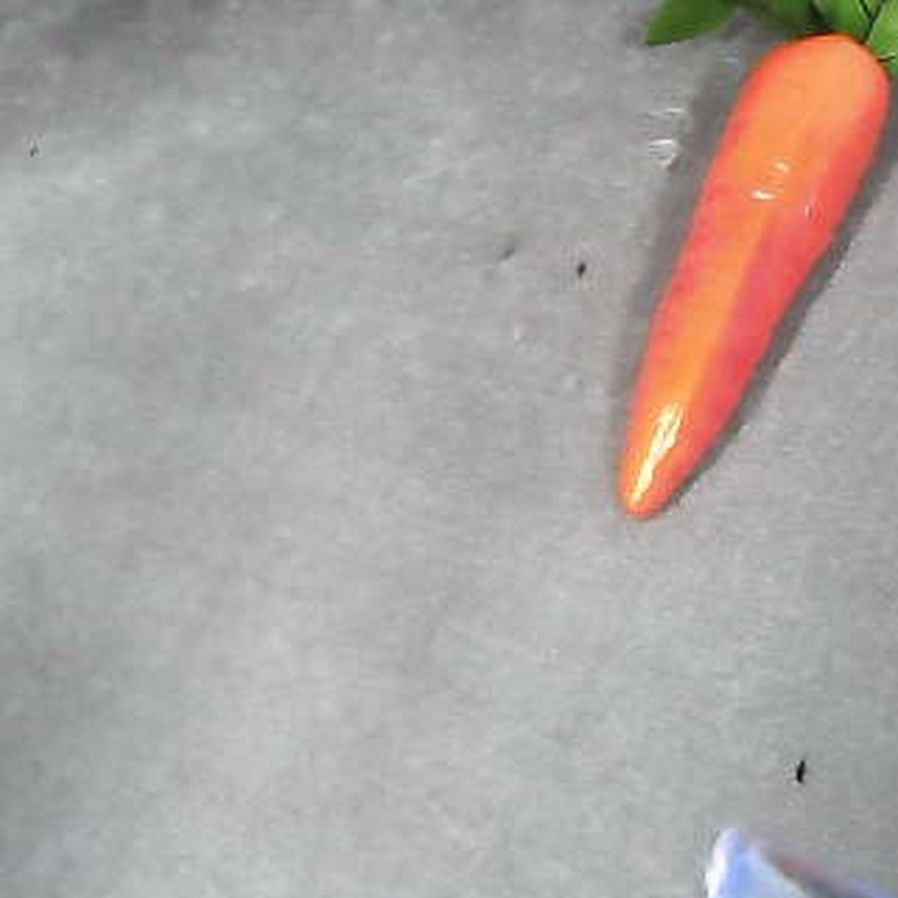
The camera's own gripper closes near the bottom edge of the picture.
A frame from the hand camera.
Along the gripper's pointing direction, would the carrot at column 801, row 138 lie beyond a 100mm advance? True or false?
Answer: True
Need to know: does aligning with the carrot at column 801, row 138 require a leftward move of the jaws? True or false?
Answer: False
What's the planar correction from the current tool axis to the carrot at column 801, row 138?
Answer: Right by 136mm, up by 71mm
